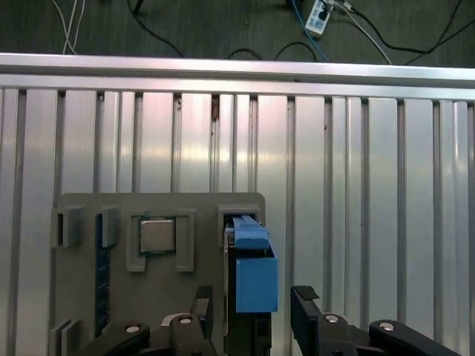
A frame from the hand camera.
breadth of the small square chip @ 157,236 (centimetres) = 3.2
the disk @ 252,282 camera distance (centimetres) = 14.4
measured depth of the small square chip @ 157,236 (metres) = 0.284
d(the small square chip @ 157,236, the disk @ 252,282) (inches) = 6.4
